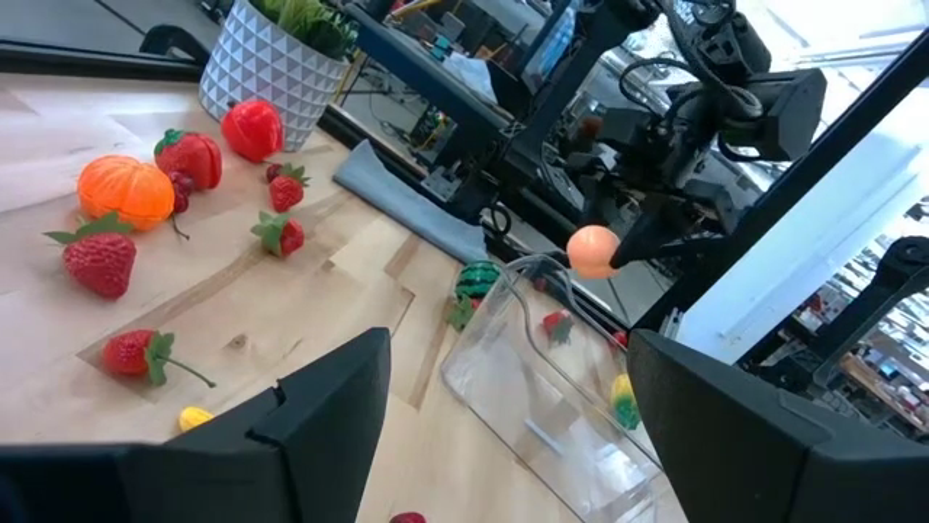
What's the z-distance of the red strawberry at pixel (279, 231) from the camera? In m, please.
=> That's 0.328 m.
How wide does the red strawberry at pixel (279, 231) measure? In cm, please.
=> About 3.1 cm, judging by the image.
